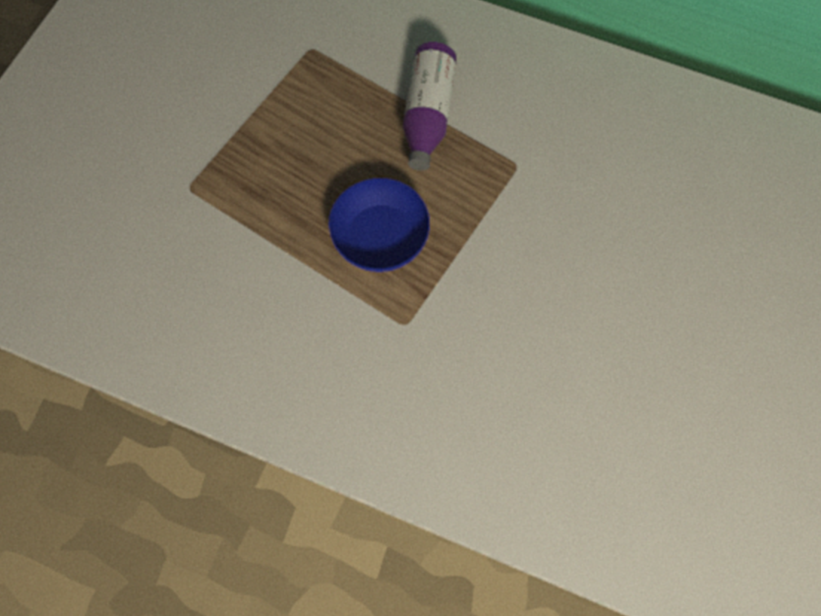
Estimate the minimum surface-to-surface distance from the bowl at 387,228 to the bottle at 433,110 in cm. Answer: 3.4
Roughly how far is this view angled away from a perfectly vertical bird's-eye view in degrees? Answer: 20
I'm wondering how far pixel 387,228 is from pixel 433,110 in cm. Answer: 17.4
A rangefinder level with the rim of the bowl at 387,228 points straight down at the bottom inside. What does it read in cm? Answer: 3.5
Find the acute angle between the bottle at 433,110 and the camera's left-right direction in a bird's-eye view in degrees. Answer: 82
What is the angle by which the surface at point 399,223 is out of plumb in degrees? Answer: 89
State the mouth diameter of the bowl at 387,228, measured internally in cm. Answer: 13.1
